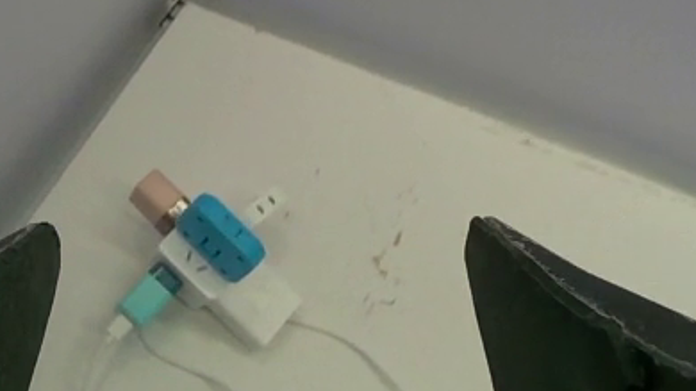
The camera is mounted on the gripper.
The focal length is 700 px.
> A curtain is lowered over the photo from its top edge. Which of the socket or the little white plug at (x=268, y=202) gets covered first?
the little white plug
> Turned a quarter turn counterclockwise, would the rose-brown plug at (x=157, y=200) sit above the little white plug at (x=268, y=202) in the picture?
no
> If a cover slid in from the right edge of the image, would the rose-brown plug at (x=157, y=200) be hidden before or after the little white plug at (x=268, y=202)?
after
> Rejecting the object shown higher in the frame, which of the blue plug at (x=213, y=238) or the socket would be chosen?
the socket
